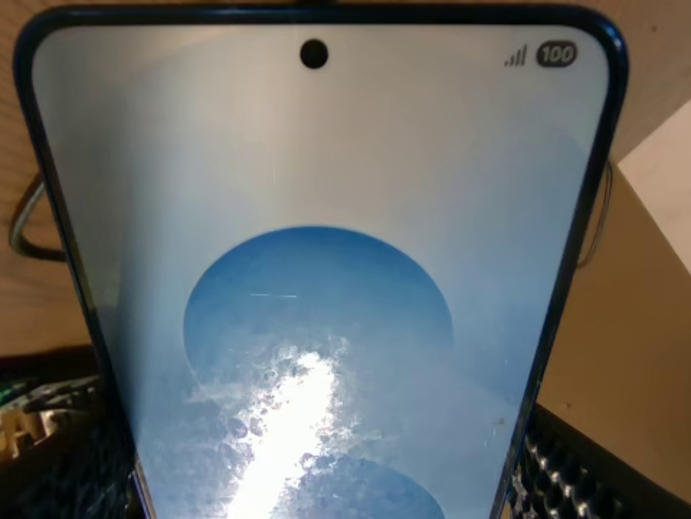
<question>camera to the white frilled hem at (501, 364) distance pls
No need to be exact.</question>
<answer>I can't spot any white frilled hem.</answer>
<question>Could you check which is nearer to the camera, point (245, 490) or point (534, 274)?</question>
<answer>It's point (534, 274).</answer>
